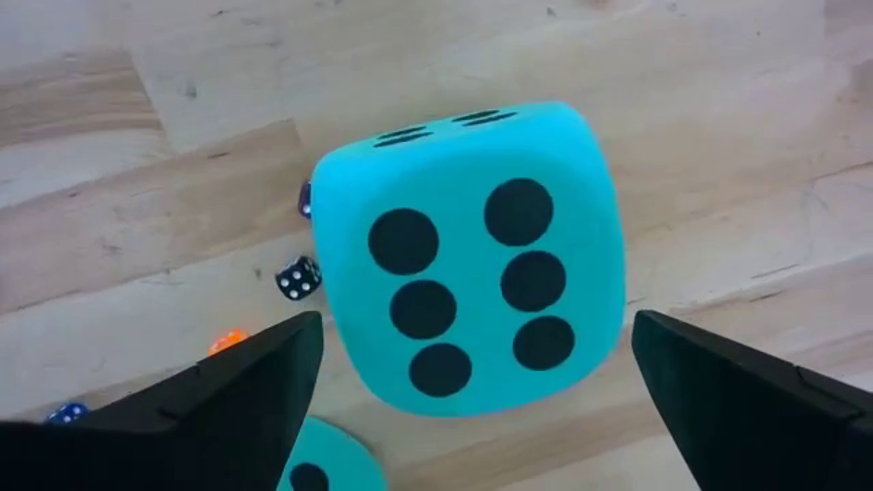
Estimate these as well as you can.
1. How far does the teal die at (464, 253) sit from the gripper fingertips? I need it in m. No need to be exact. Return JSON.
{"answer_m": 0.02}
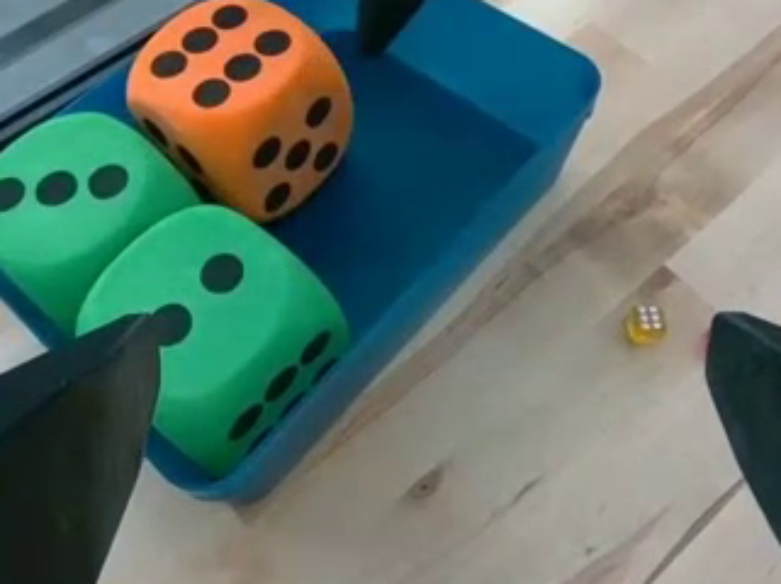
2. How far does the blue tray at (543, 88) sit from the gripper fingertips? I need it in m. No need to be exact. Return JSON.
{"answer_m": 0.30}
